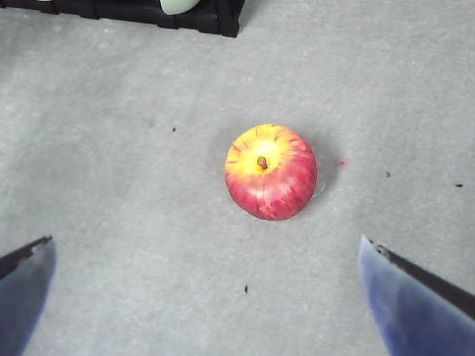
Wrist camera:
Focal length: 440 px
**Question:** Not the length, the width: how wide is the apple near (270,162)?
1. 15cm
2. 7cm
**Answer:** 2

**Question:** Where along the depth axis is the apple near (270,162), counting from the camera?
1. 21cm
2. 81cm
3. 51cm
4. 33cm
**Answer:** 4

